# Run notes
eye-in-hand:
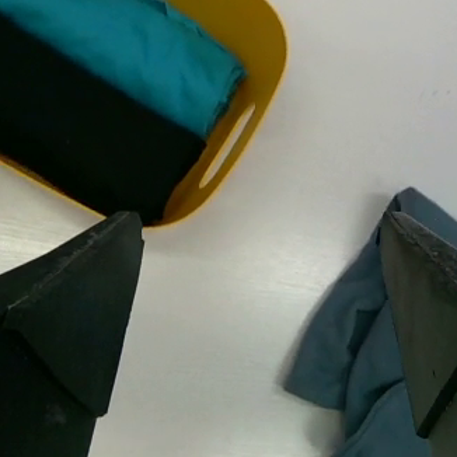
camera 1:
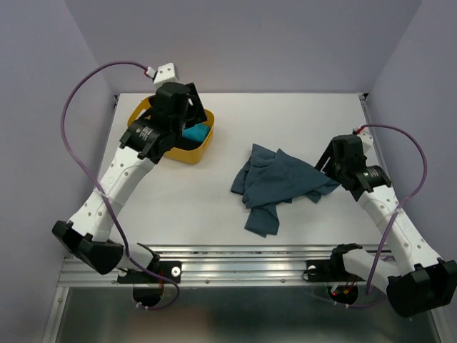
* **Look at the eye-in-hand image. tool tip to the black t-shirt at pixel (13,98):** 328 mm
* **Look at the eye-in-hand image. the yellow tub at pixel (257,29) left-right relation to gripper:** Left
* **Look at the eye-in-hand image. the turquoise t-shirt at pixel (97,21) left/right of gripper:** Left
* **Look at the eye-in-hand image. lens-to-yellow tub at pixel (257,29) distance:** 438 mm
